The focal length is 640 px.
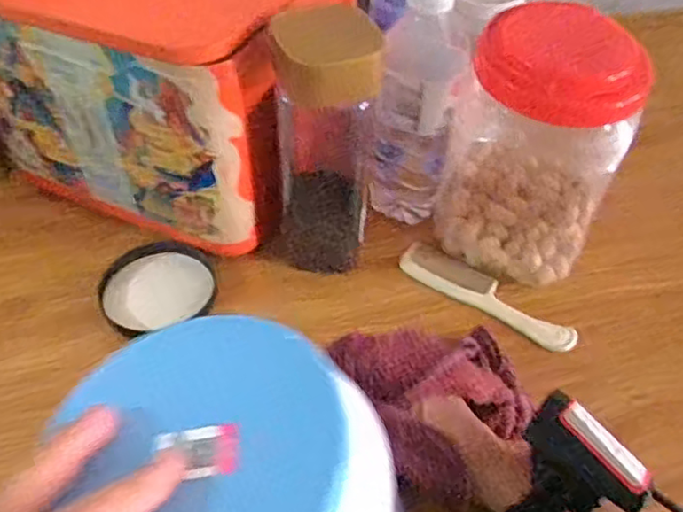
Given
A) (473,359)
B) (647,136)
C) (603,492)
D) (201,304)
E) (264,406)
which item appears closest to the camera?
(264,406)

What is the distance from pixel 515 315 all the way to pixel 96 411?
332 millimetres

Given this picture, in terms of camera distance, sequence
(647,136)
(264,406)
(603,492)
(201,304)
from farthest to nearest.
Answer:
1. (647,136)
2. (201,304)
3. (603,492)
4. (264,406)

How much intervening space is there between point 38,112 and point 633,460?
1.490 feet

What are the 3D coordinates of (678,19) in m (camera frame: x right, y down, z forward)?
(0.415, -0.291, 0.757)

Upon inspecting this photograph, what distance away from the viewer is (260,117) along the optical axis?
464 mm

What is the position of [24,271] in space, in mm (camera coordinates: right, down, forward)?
(-246, 12, 515)

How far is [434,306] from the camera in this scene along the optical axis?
504 millimetres

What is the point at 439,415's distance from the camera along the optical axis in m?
0.372

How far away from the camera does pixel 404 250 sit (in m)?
0.536

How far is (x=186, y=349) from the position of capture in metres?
0.284

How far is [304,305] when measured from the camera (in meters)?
0.503

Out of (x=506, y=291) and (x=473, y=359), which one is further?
(x=506, y=291)

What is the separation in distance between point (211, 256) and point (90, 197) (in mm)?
111

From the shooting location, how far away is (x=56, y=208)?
549mm

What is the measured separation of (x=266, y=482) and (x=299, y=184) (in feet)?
0.923

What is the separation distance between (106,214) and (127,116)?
124mm

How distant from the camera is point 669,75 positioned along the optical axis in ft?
2.680

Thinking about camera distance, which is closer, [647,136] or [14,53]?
[14,53]

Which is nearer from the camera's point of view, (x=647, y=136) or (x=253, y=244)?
(x=253, y=244)

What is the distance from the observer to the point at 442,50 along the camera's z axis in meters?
0.446

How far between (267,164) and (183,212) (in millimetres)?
73

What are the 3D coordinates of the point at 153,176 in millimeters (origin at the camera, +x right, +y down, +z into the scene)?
(-136, -58, 473)
